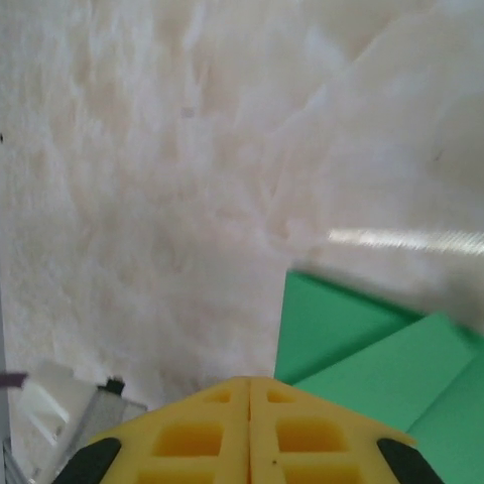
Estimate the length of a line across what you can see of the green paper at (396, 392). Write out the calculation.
Real size ≈ 2.9 cm
Opposite edges: (372, 345), (413, 424)
Size in pixels = sqrt((413 - 372)^2 + (424 - 345)^2) = 89 px
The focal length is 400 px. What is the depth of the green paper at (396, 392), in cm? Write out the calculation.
Distance = focal length * real size / size in pixels = 400 * 2.9 / 89 = 13.0 cm
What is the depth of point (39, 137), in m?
0.395
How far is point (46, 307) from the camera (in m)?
0.423
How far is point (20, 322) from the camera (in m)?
0.505
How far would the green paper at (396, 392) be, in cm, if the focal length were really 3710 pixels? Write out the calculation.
Distance = focal length * real size / size in pixels = 3710 * 2.9 / 89 = 120.9 cm
